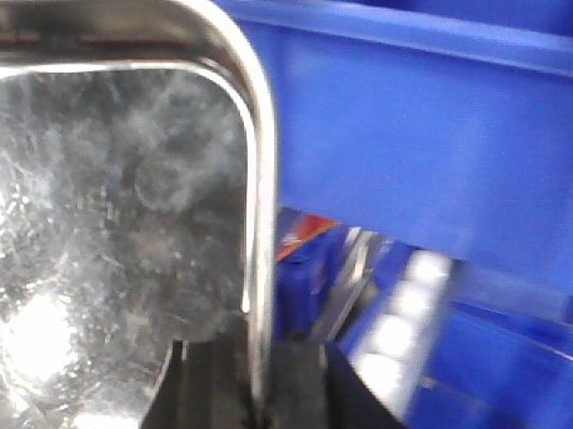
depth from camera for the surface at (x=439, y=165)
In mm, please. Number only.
423
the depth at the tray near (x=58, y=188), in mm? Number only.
154
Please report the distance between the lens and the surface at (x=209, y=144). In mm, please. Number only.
155
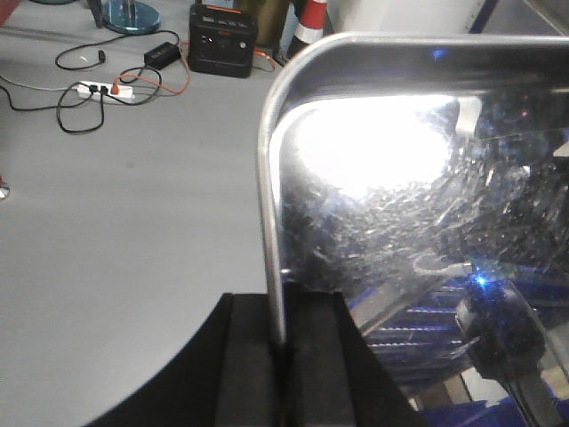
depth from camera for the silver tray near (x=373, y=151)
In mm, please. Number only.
164
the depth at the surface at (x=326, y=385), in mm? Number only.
83
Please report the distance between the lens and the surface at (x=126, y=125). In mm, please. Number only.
1768
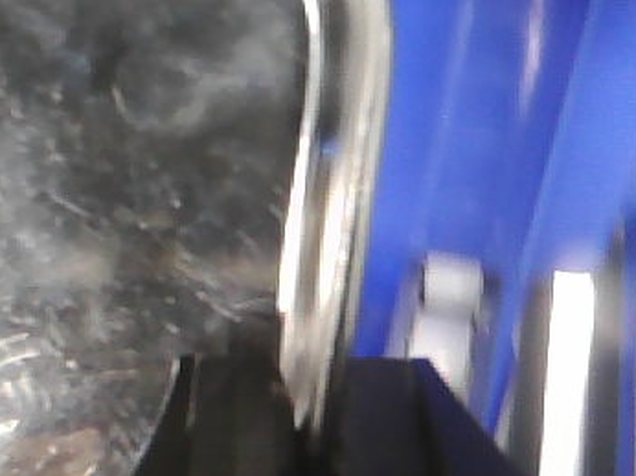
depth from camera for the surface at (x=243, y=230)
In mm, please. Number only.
149
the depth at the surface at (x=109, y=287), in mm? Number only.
154
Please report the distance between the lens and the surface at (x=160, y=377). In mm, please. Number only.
154
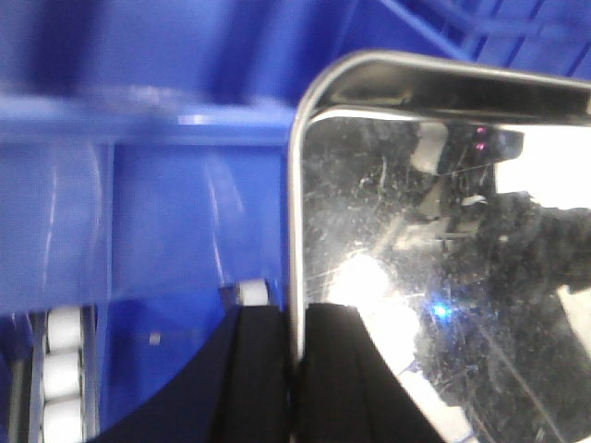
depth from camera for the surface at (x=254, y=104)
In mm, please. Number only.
590
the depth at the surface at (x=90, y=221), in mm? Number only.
295
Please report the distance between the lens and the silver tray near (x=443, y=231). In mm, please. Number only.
171
